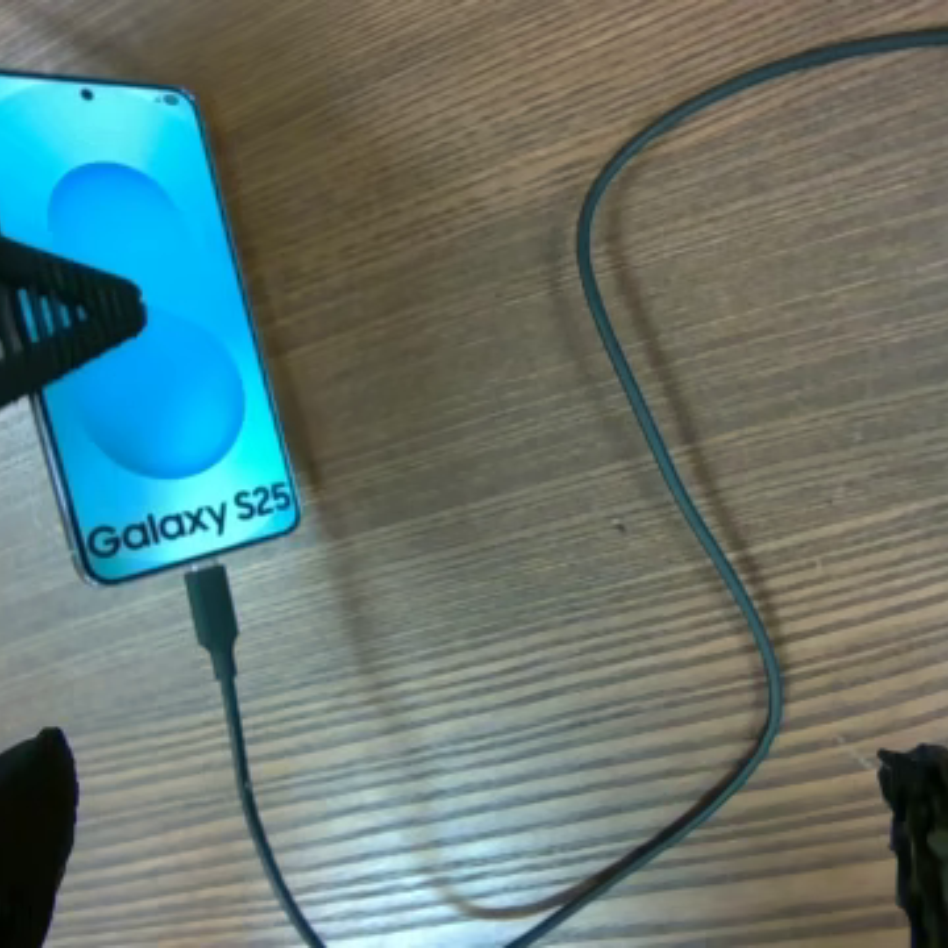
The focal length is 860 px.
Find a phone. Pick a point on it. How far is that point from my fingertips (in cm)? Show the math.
Where the fingertips would meet: pixel (484, 785), depth ≈ 9.5 cm
Phone: pixel (88, 146), depth ≈ 25.1 cm
Forward = object depth - fingertip depth = 25.1 - 9.5 = 15.6 cm
Right of the fingertips ≈ -11.8 cm
Down from the fingertips ≈ -13.1 cm
Distance = √(forward² + right² + down²) = √(15.6² + (-11.8)² + (-13.1)²) = 23.5 cm
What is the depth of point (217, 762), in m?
0.314
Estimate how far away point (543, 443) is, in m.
0.269
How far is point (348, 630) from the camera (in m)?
0.294
